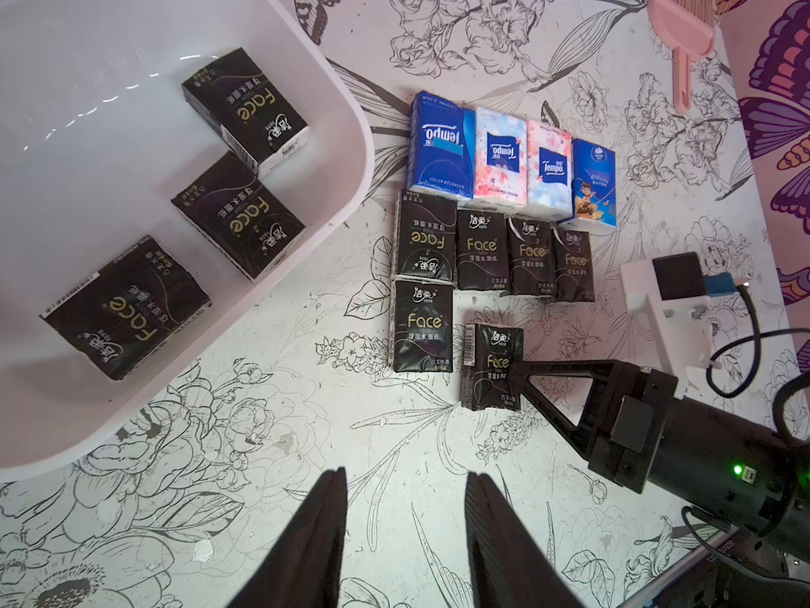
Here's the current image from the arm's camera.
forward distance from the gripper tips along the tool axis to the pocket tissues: 19.7 cm
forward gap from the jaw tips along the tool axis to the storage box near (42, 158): 14.8 cm
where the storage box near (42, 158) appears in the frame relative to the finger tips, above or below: Above
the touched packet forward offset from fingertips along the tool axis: 15.2 cm
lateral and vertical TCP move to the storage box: Left by 21.2 cm / up by 6.7 cm
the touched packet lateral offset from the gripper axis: Right by 6.4 cm
